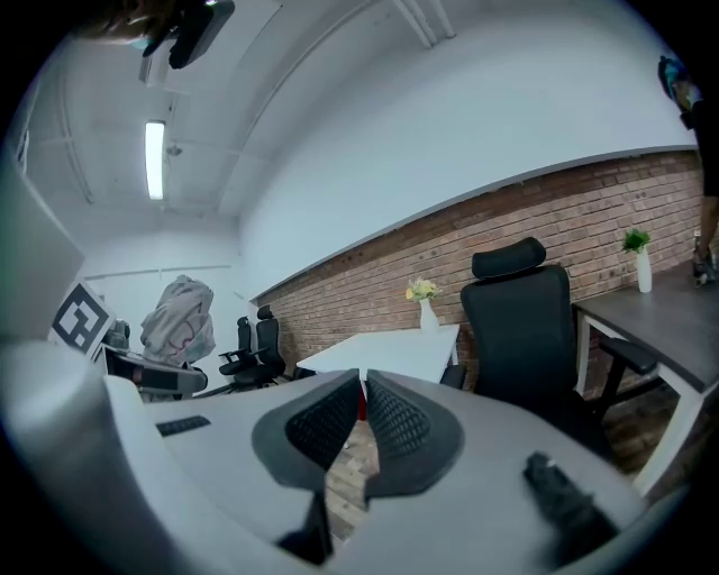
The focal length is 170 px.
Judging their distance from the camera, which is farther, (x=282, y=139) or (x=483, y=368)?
(x=282, y=139)

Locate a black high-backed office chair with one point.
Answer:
[528, 319]

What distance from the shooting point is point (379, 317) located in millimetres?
1285

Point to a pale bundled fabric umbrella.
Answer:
(181, 317)

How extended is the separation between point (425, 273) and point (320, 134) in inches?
64.97

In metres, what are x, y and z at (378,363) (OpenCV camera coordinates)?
(0.075, 0.337, 0.722)

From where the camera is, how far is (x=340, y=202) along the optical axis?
1.232 m

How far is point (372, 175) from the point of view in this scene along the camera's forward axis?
3.399 ft

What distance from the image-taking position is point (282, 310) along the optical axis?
2.272m

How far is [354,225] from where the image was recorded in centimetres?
116.8

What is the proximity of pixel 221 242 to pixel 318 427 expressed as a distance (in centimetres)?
400.3

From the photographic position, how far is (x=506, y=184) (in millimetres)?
645

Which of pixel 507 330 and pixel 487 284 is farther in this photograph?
pixel 487 284

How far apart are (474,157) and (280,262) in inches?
79.95

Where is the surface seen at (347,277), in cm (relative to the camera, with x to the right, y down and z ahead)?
(-11.6, -8.4, 143.9)

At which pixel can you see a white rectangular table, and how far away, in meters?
(387,348), 0.882 meters

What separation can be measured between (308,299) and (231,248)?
8.131 ft

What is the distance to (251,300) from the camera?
9.356 feet

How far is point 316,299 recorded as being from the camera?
1744 millimetres

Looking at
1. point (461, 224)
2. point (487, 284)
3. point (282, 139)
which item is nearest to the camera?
point (487, 284)
